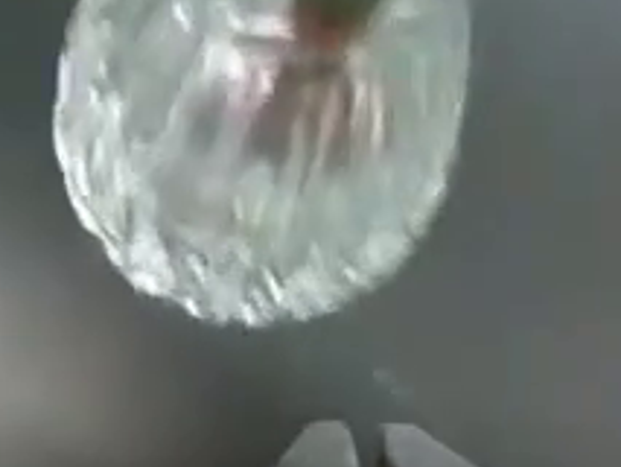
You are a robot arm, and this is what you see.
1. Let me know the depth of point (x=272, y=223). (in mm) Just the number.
188
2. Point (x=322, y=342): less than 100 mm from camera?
no
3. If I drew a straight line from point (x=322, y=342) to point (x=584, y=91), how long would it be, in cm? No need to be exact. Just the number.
8
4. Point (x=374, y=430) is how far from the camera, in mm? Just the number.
186
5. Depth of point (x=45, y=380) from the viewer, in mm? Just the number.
181
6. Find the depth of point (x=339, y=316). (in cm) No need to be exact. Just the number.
19
